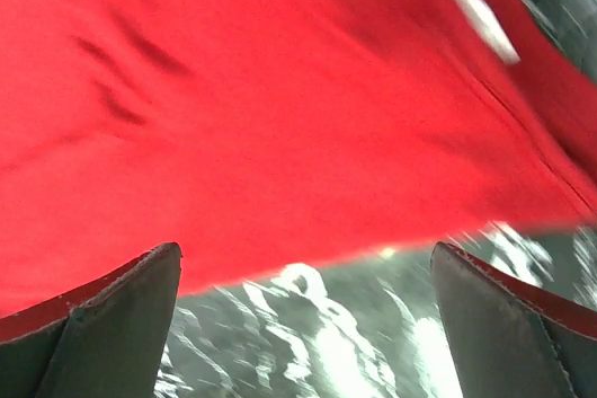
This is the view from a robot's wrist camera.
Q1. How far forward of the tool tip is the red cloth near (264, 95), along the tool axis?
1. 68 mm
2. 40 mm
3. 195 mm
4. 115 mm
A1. 4. 115 mm

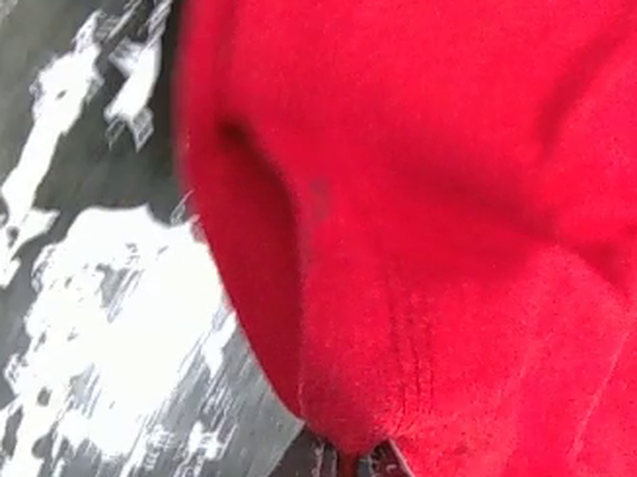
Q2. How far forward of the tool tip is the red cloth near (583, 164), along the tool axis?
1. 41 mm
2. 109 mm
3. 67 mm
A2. 2. 109 mm

